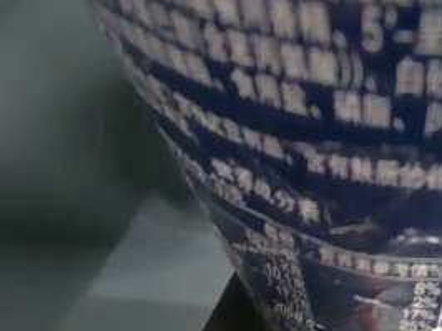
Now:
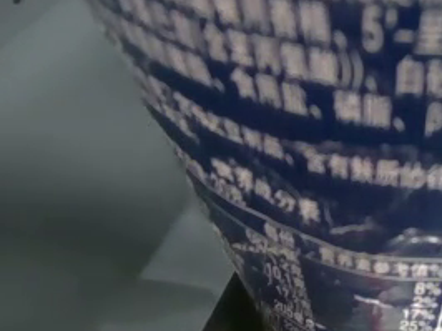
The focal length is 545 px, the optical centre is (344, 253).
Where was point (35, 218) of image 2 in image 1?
[3, 213]
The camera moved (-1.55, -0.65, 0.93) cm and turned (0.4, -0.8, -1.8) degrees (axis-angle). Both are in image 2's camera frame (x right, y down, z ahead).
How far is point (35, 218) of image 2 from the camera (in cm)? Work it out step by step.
Match in image 1: (3, 213)
Lens distortion: small
With the camera's turn undone = (3, 213) rotated by (-0.4, 0.8, 1.8) degrees = (15, 207)
Disparity in x = 15 - 35 = -20 px
Pixels from centre = 15 - 344 = -329 px
Depth = (focal length * move right - pixels from centre * move ahead) / disparity = (545 * (-1.55) - (-329) * 0.93) / (-20) = (-844.75 - (-305.97)) / (-20) = -538.78 / (-20) = 26.9 cm
